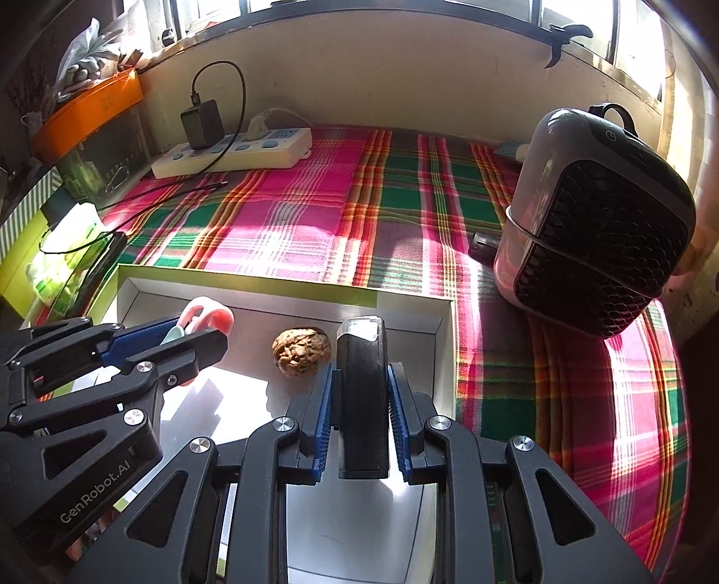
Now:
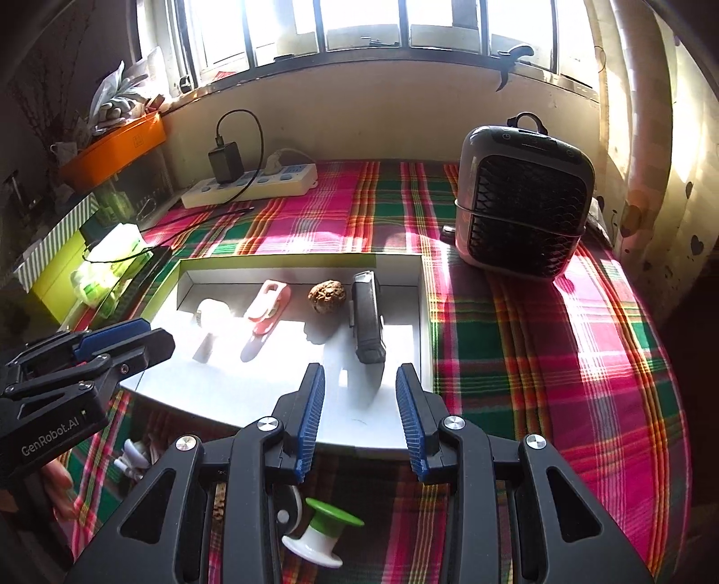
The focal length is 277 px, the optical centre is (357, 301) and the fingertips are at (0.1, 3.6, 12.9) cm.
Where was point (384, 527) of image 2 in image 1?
out of view
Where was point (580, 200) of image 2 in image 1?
[676, 253]
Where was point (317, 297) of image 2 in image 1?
[281, 355]
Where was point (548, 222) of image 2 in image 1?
[630, 273]
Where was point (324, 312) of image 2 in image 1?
[290, 376]
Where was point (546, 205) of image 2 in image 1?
[633, 250]
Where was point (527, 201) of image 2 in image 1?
[612, 237]
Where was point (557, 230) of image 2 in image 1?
[638, 287]
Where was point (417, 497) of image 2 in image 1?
out of view
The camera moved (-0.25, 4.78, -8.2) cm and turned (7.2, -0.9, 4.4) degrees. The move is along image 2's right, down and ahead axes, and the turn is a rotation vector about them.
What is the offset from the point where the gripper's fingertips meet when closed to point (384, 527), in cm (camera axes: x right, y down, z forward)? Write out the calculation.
Match in image 1: out of view, so can't triangulate
Depth by eye ≈ 11.6 cm
Right of the camera ≈ 1.5 cm
Down from the camera ≈ 12.6 cm
From the fingertips = (right, down, depth) - fingertips = (1.5, 12.6, 11.6) - (0.1, 3.6, 12.9) = (1.4, 9.0, -1.3) cm
Is that point where the fingertips would close? no
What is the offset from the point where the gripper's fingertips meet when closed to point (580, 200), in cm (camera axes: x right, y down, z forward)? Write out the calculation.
Match in image 1: (676, 253)
Lens distortion: too large to triangulate
Depth by eye ≈ 14.9 cm
Right of the camera ≈ 17.1 cm
Down from the camera ≈ -7.7 cm
From the fingertips = (right, down, depth) - fingertips = (17.1, -7.7, 14.9) - (0.1, 3.6, 12.9) = (17.0, -11.3, 2.0) cm
Is that point where the fingertips would close? no
